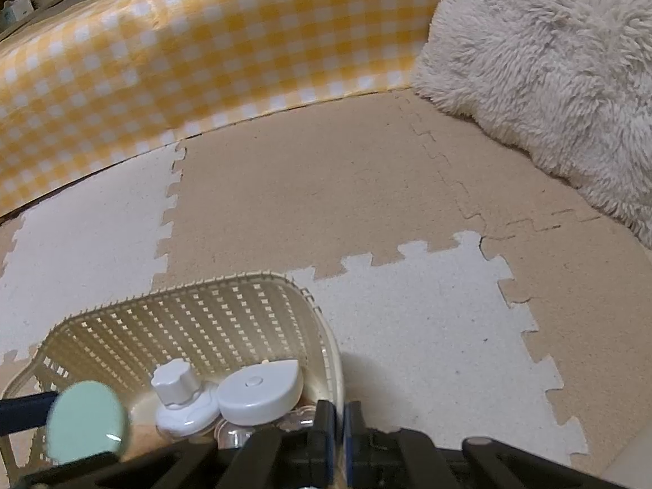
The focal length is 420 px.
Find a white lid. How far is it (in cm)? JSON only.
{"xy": [256, 394], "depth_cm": 24.0}
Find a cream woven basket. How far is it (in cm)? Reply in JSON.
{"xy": [225, 323], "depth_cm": 24.9}
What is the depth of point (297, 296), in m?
0.215
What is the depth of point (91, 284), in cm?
38.0
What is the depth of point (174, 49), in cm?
38.3
